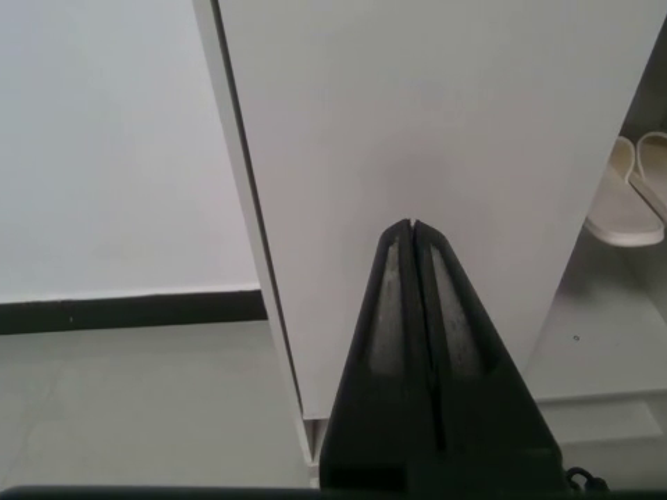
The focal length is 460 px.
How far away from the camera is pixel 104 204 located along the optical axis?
2.066ft

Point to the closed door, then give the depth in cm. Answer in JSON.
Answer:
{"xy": [460, 125], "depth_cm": 26.4}

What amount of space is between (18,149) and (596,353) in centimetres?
74.4

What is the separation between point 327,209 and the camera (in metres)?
0.299

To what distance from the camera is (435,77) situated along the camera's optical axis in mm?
244

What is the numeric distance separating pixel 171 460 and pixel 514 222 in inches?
21.68

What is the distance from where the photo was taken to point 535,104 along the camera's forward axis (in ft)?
0.843

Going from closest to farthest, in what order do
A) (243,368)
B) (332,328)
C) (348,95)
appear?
(348,95) < (332,328) < (243,368)

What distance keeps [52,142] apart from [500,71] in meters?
0.536

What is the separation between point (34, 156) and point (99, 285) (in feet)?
0.724

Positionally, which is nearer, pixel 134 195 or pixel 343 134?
pixel 343 134

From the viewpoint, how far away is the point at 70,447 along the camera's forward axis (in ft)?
2.127

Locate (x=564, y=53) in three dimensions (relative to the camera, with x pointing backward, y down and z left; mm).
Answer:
(-237, -107, -125)

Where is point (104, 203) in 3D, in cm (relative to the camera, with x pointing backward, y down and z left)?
(-62.8, -6.1, 29.9)

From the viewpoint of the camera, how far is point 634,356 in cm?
53.1

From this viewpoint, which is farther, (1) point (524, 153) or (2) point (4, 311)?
(2) point (4, 311)

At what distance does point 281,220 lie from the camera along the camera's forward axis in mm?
303

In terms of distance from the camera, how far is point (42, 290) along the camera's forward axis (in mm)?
731
